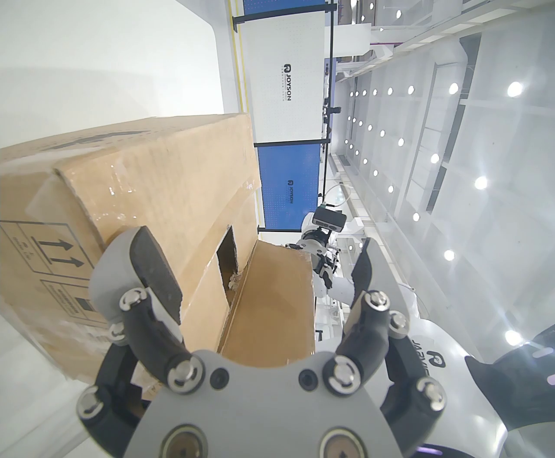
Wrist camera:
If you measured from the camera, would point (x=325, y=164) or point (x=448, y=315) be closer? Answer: Point (x=325, y=164) is closest.
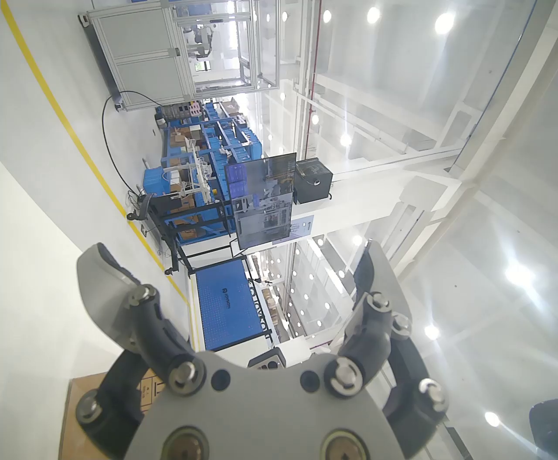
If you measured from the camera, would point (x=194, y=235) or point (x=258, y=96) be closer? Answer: Point (x=194, y=235) is closest.
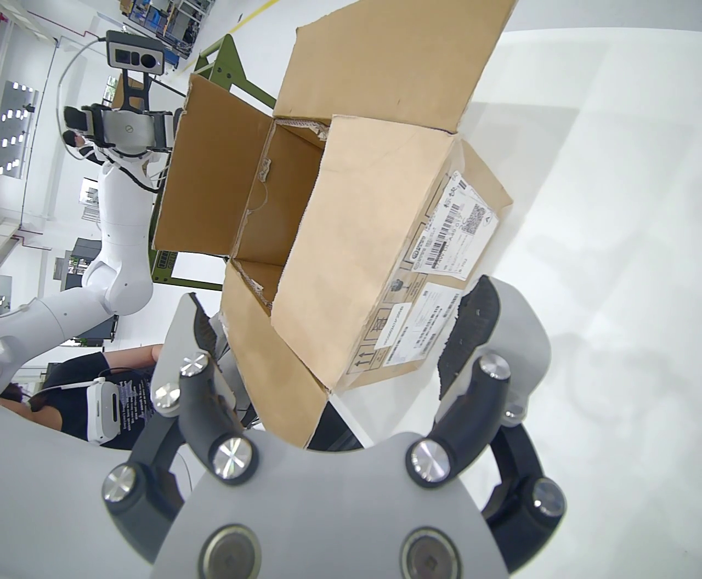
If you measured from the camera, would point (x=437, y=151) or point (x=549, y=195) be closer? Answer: Point (x=437, y=151) is closest.
